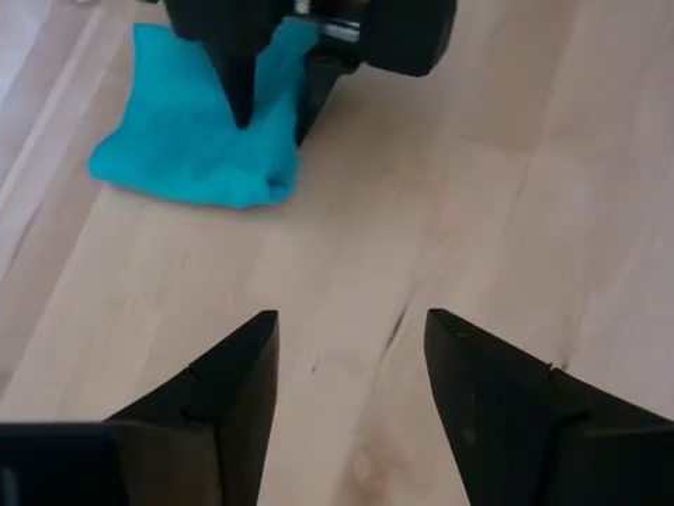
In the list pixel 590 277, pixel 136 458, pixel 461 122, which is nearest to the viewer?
pixel 136 458

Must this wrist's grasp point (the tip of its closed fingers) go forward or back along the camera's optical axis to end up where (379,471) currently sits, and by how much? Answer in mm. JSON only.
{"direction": "forward", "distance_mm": 136}

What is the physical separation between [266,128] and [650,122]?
22.9 cm

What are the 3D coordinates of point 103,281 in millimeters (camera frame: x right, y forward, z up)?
(-165, 309, -20)

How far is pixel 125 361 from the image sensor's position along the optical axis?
290 millimetres

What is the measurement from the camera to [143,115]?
0.32m

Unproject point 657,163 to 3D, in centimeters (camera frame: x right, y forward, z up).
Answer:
(17.8, 26.4, 5.0)

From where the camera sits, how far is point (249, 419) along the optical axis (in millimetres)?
74

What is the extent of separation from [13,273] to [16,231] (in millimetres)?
34

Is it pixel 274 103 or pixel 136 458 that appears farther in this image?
pixel 274 103

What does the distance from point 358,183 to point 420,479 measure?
175mm

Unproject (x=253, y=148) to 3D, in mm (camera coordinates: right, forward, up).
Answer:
(-56, 302, 70)

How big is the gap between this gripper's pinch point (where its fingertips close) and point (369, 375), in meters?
0.16

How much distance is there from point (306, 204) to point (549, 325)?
158 millimetres

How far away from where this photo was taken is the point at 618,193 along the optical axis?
263 millimetres

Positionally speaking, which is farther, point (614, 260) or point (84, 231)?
point (84, 231)

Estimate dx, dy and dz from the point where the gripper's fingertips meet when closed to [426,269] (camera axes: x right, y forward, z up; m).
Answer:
(0.049, 0.161, 0.011)

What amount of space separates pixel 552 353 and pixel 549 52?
0.18m

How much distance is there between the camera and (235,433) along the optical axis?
6.5cm

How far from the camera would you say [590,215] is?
0.26 meters

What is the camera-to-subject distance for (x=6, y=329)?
12.35 inches

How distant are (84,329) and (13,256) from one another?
9.4 cm

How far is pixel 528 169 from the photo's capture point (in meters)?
0.28

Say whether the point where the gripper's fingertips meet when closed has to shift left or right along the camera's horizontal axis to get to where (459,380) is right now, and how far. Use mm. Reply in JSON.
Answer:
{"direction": "right", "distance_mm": 20}

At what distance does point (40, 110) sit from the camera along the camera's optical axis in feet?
1.20

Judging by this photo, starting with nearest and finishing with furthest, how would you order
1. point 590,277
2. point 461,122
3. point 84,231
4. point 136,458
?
point 136,458 → point 590,277 → point 461,122 → point 84,231

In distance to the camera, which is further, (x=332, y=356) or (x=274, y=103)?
(x=274, y=103)
